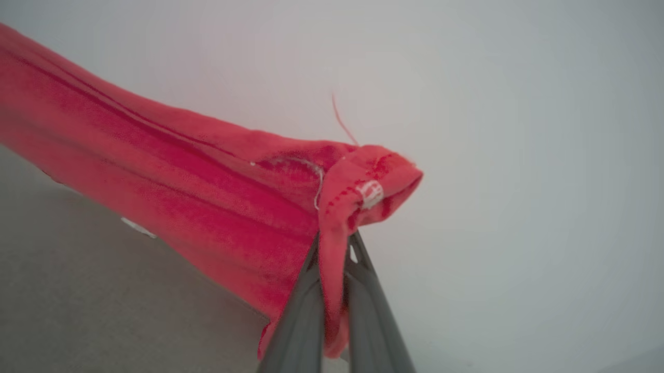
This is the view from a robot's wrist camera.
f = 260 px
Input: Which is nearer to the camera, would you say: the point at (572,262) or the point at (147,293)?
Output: the point at (147,293)
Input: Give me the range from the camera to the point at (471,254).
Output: 0.356 m
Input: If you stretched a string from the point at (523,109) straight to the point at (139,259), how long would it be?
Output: 0.513 m
